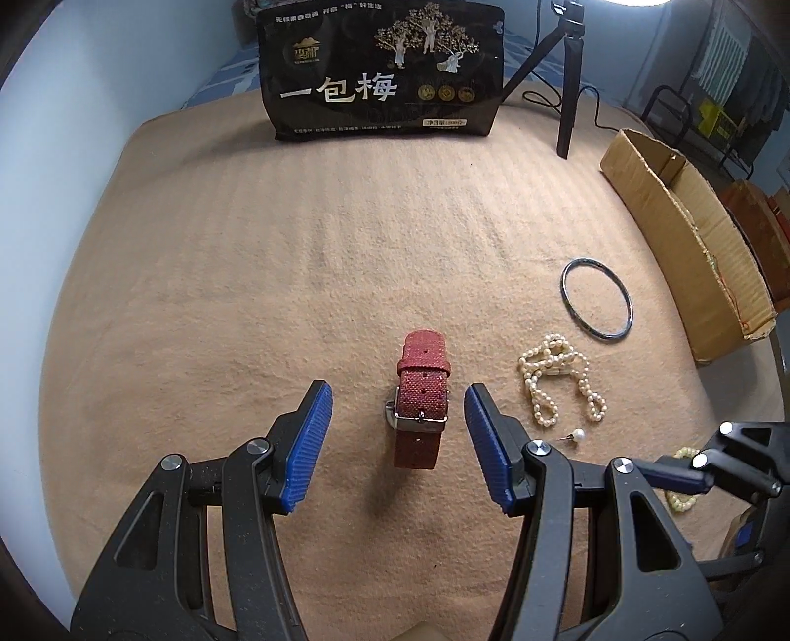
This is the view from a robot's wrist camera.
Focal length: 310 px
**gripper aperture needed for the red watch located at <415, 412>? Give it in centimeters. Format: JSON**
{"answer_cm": 2.0}

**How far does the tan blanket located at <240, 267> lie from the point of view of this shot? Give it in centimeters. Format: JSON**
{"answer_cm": 19.4}

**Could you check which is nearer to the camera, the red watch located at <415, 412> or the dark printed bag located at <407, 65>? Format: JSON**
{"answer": "red watch"}

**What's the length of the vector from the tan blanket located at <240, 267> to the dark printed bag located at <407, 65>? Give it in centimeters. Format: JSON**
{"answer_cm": 23.5}

